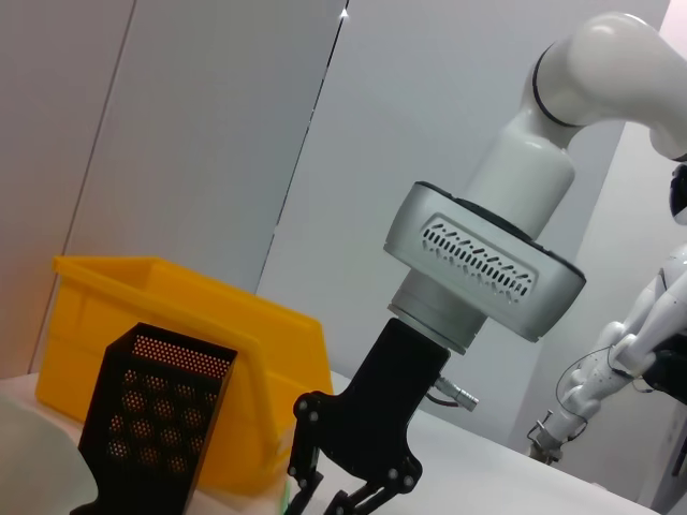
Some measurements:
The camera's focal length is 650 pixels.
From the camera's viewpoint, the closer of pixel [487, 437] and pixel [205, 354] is pixel [205, 354].
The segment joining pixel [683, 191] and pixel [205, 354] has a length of one hundred ninety-two centimetres.
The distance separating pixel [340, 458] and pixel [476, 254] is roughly fifteen centimetres.
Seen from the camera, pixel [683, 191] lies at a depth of one hundred ninety-eight centimetres.
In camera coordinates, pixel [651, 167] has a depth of two hundred thirty-nine centimetres.
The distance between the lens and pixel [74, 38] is fifty centimetres.
